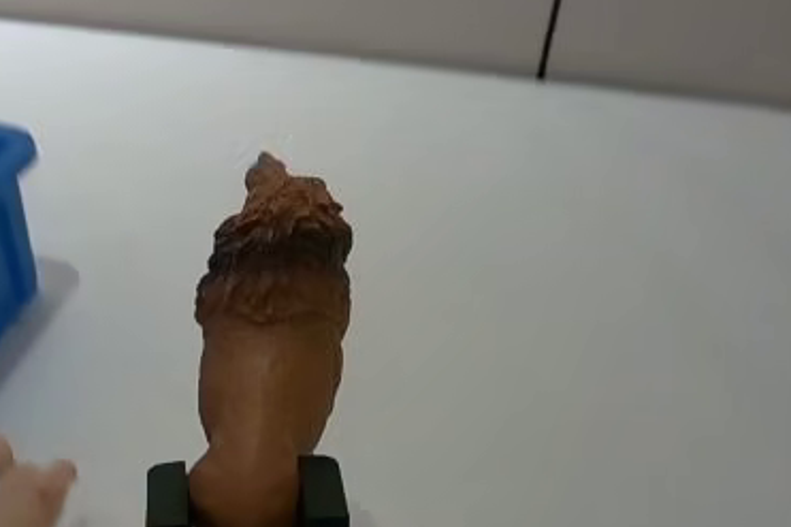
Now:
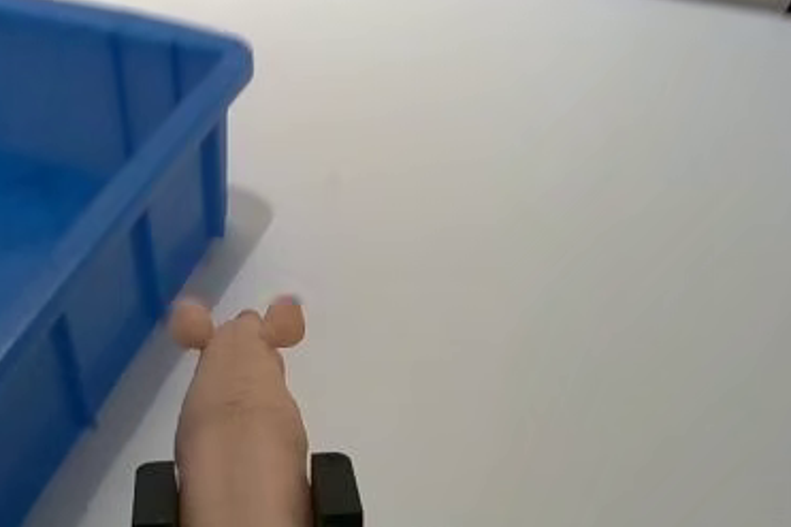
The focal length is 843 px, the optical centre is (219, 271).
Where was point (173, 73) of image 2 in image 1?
out of view
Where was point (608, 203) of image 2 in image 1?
[369, 245]
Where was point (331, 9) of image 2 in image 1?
[149, 98]
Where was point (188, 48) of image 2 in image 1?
out of view
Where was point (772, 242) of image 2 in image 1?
[501, 265]
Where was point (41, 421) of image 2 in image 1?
out of view
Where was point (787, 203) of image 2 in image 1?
[517, 232]
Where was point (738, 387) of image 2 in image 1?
[460, 385]
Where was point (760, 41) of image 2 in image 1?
[510, 101]
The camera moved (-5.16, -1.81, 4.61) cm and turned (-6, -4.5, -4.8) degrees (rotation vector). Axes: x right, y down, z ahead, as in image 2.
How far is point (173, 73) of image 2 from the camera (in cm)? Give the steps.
Same point in image 1: out of view, so can't triangulate
Depth ~ 29.5 cm
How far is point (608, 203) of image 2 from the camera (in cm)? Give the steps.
Same point in image 1: (369, 245)
Lens distortion: small
With the camera's turn undone = (369, 245) rotated by (6, 4.5, 4.8) degrees = (445, 171)
Disparity in x = 445 - 608 = -163 px
Pixels from centre = 445 - 219 = 226 px
Depth = (focal length * move right - pixels from centre * move ahead) / disparity = (843 * (-5.16) - 226 * 4.61) / (-163) = (-4349.88 - 1041.86) / (-163) = -5391.74 / (-163) = 33.1 cm
